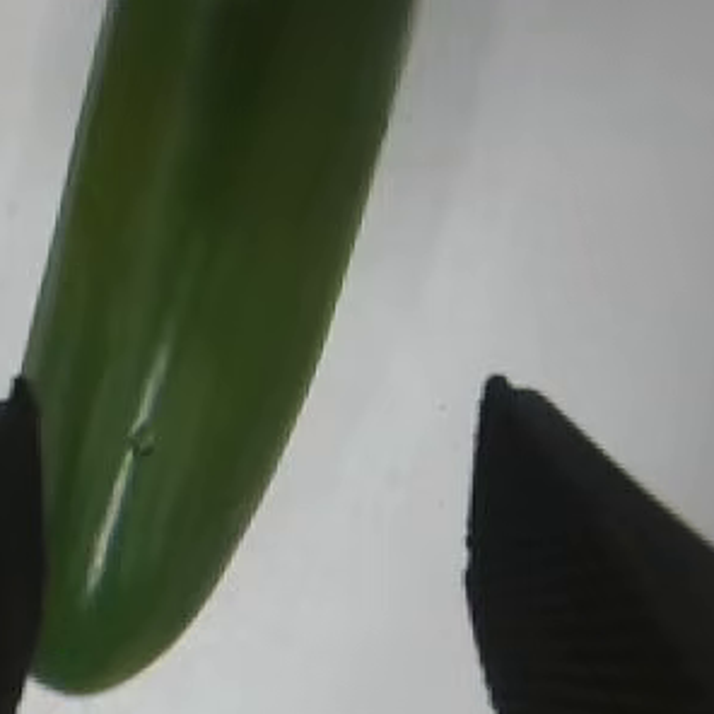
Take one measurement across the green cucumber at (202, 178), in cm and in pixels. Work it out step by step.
True span ≈ 4.7 cm
Edge pixels: (76, 150), (360, 215)
Apparent span = √((360 - 76)² + (215 - 150)²) = 291 px
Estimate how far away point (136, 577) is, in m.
0.19
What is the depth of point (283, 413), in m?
0.19
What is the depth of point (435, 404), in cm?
21.5
